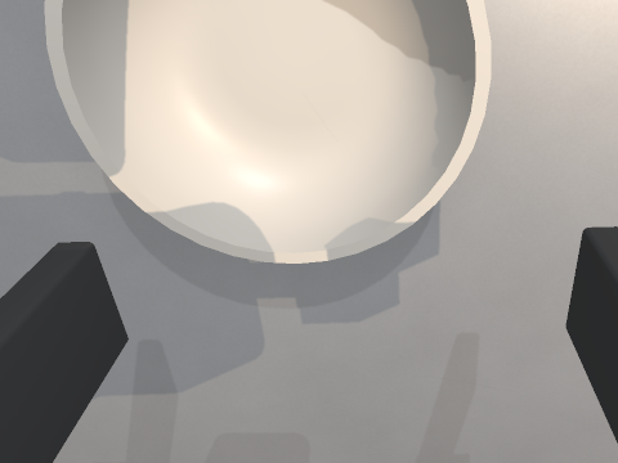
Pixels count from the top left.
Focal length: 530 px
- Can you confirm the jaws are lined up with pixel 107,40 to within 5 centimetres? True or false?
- false
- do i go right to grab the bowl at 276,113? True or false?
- false
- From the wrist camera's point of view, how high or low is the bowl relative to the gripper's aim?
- 1.9 centimetres up
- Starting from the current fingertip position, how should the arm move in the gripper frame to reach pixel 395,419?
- 1.1 centimetres to the right, 9.4 centimetres down, 4.7 centimetres forward
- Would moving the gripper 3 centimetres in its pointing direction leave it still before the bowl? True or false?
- true
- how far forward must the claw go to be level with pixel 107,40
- roughly 3.2 centimetres
